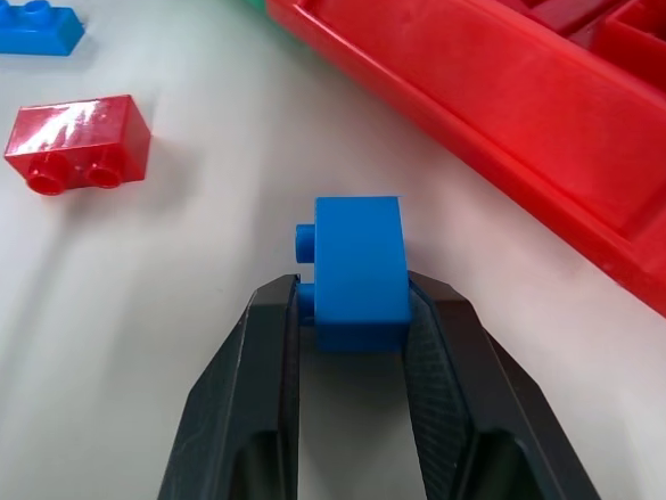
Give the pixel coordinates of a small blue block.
(360, 273)
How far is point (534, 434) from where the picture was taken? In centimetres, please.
5.8 cm or so.
